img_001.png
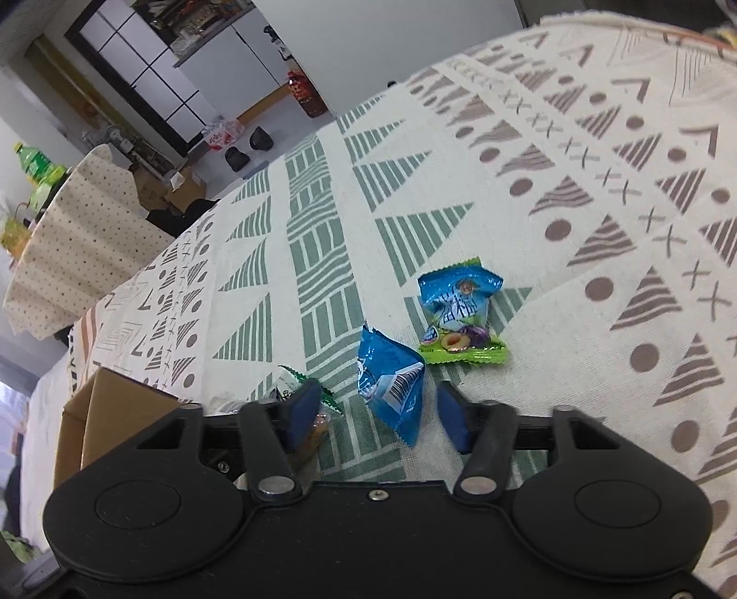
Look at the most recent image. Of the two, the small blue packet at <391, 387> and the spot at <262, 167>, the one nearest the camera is the small blue packet at <391, 387>.
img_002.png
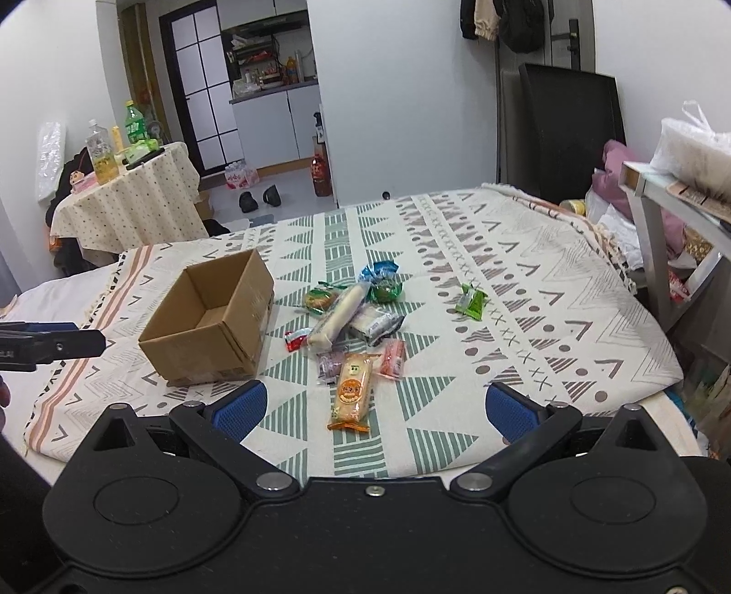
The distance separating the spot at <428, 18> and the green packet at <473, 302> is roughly 157.0cm.
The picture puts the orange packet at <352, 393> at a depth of 38.6cm.
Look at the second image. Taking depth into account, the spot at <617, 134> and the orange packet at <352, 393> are 104.8cm apart.
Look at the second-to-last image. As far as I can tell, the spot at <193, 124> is 254.0cm from the camera.
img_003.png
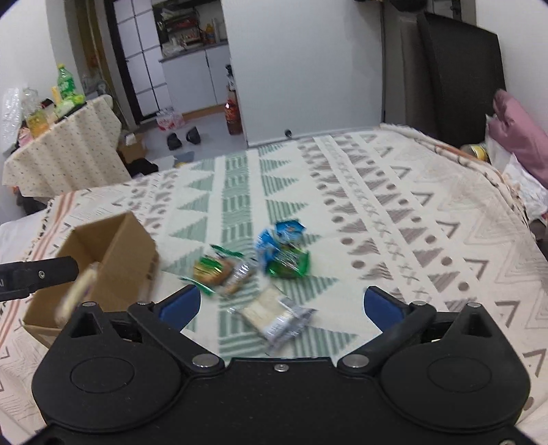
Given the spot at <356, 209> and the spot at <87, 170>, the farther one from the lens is the spot at <87, 170>.
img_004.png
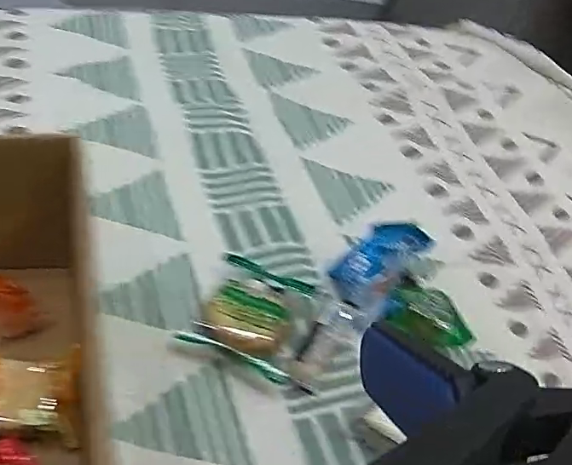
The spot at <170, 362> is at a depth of 34.4cm.
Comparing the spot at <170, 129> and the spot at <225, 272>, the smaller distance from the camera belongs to the spot at <225, 272>.
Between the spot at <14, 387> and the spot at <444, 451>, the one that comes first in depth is the spot at <444, 451>.
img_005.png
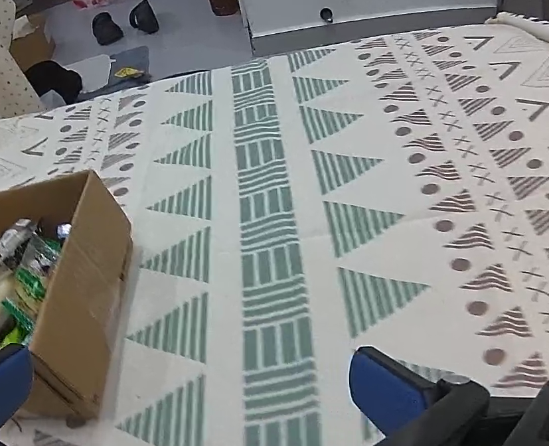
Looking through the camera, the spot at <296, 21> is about 164.3cm away.
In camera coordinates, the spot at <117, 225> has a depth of 43.0cm.
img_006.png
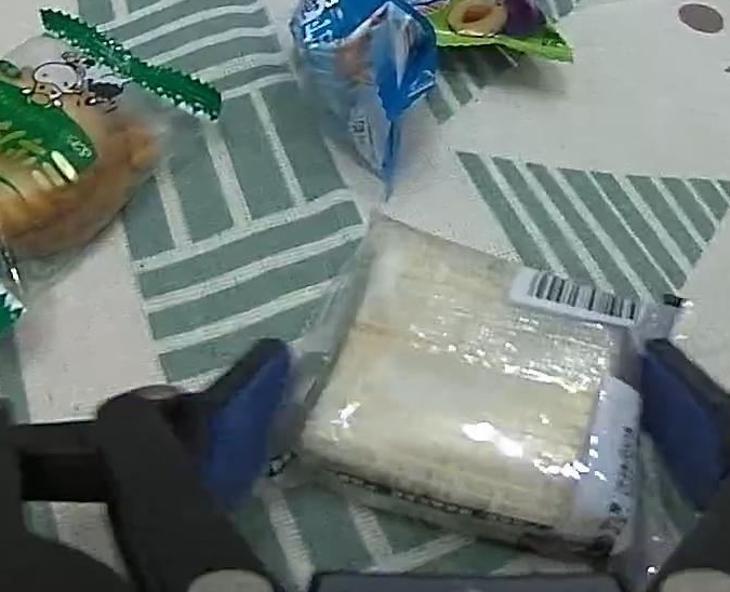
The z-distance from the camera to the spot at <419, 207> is 19.2cm.
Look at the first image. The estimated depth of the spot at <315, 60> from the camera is 108.3cm.
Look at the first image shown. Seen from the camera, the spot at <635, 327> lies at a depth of 14.1cm.
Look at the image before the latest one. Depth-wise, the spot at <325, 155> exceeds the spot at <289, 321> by 14.1cm.
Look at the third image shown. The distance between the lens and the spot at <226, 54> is 214.0cm.
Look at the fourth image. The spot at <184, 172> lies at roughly 46.7cm from the camera.
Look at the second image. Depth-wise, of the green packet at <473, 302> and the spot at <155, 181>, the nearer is the green packet at <473, 302>.
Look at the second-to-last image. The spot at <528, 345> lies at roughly 33.9cm from the camera.
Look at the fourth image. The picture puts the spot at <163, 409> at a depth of 32.2cm.
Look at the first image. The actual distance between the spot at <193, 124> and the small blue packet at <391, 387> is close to 339.3cm.
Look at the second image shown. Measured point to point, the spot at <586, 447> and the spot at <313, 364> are 41.8cm apart.
